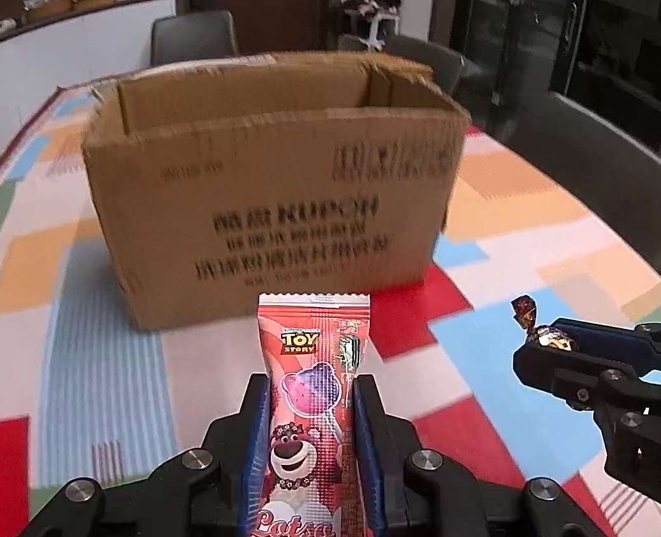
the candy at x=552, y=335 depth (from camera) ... 5.8 inches
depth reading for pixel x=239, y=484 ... 2.8 inches
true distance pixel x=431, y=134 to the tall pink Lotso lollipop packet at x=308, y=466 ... 7.8 inches
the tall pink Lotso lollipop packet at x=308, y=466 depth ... 3.9 inches
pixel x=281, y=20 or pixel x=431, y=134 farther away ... pixel x=281, y=20
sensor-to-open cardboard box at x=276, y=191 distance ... 8.6 inches
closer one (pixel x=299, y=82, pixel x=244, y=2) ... pixel x=299, y=82
